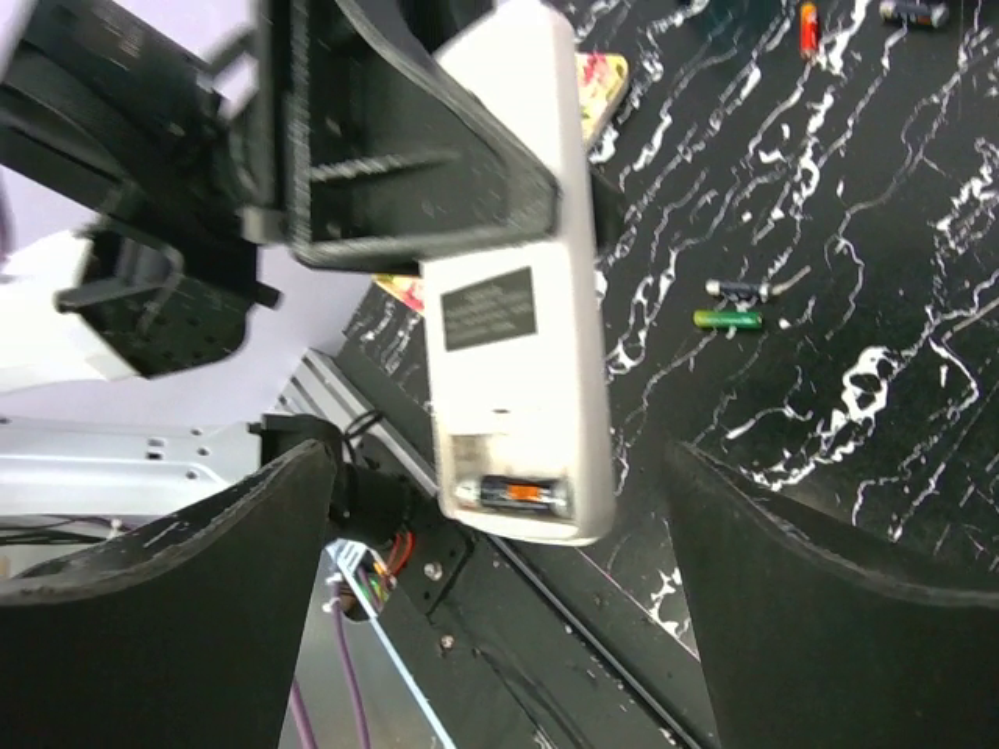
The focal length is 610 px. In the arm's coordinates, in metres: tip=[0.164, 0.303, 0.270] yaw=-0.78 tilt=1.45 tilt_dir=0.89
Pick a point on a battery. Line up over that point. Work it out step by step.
Battery: at (494, 492)
Spot straight below the gripper: (519, 469)
Offset right in the image ≈ -0.011 m
Offset up in the image ≈ -0.003 m
Image right, in the arm's axes = (cos(yaw), sin(yaw)) = (cos(-0.78), sin(-0.78)) = (0.711, -0.703)
Image up, in the arm's axes = (-sin(yaw), cos(yaw)) = (0.703, 0.711)
Move = offset right × image right + offset up × image up = -0.011 × (0.711, -0.703) + (-0.003) × (0.703, 0.711) = (-0.010, 0.006) m
Goal = tip + move = (0.164, 0.303) + (-0.010, 0.006) = (0.154, 0.309) m
Length of the move = √((-0.010)² + 0.006²) = 0.012 m
Lined up before moving (within 0.02 m)? 0.012 < 0.02, so yes
